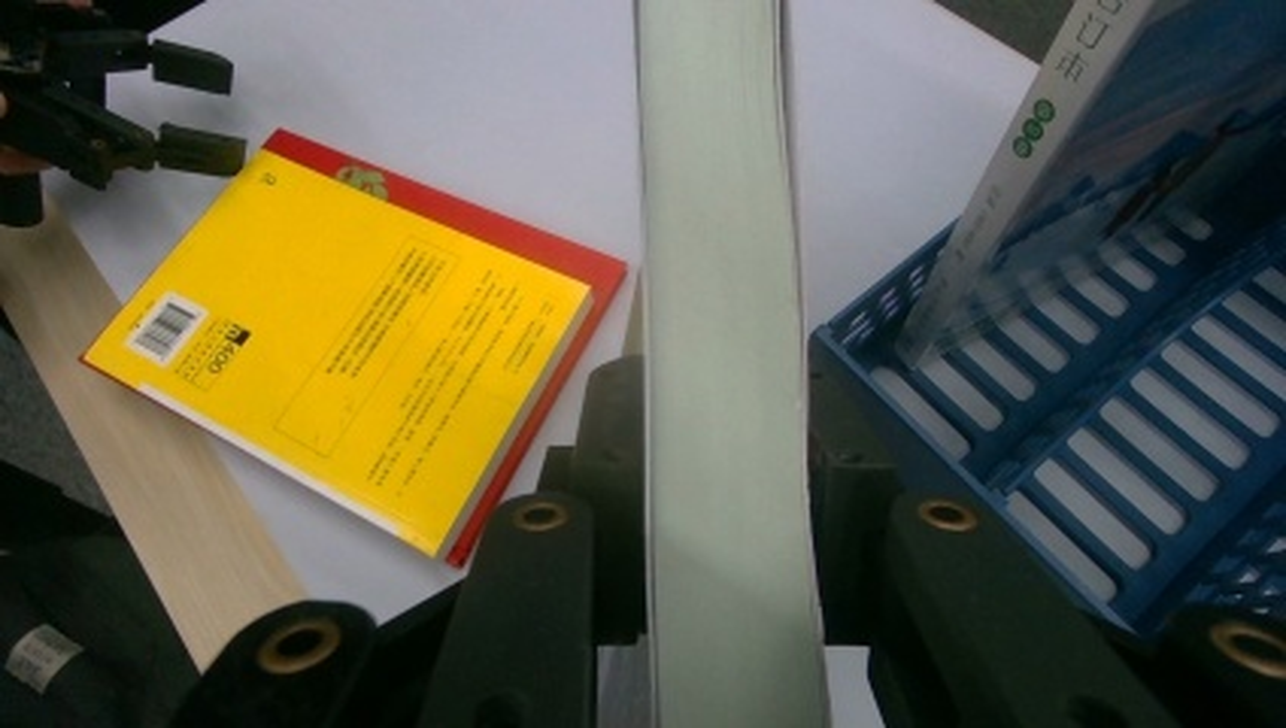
- Is the yellow book narrow enough to fit in the gripper, which opens to 23 centimeters? Yes or no?
- yes
- In which horizontal direction must the yellow book be translated to be centred in the frame?
- right
- Say right or left: which way should the white barcode label move to be centred horizontally in this photo?
- right
